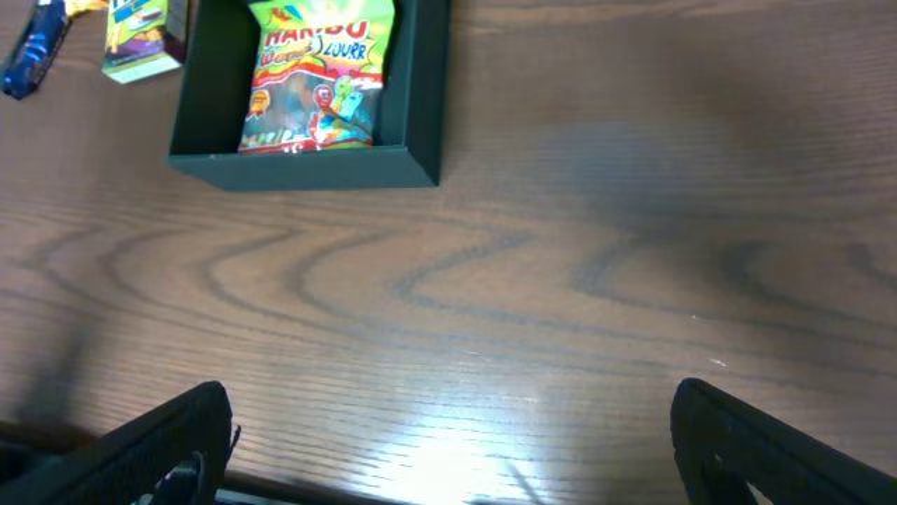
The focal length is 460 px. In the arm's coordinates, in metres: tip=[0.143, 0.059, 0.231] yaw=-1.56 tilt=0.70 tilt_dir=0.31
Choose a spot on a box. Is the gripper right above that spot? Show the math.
Box: at (397, 163)
Going straight down, the gripper lands at: (527, 377)
Gap right in the image ≈ -0.082 m
Gap up in the image ≈ 0.147 m
Image right, in the arm's axes = (cos(yaw), sin(yaw)) = (cos(-1.56), sin(-1.56)) = (0.011, -1.000)
Image up, in the arm's axes = (-sin(yaw), cos(yaw)) = (1.000, 0.011)
Move = gap right × image right + gap up × image up = -0.082 × (0.011, -1.000) + 0.147 × (1.000, 0.011) = (0.146, 0.084) m
Target = tip + move = (0.143, 0.059) + (0.146, 0.084) = (0.289, 0.143) m
Length of the move = √(0.146² + 0.084²) = 0.168 m
Lined up (within 0.02 m)? 0.168 ≥ 0.02, so no
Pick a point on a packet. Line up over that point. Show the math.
Packet: at (325, 35)
Going straight down, the gripper lands at: (527, 377)
Gap right in the image ≈ -0.163 m
Gap up in the image ≈ 0.289 m
Image right, in the arm's axes = (cos(yaw), sin(yaw)) = (cos(-1.56), sin(-1.56)) = (0.011, -1.000)
Image up, in the arm's axes = (-sin(yaw), cos(yaw)) = (1.000, 0.011)
Move = gap right × image right + gap up × image up = -0.163 × (0.011, -1.000) + 0.289 × (1.000, 0.011) = (0.287, 0.166) m
Target = tip + move = (0.143, 0.059) + (0.287, 0.166) = (0.430, 0.225) m
Length of the move = √(0.287² + 0.166²) = 0.332 m
Lined up before the move (within 0.02 m)? 0.332 ≥ 0.02, so no
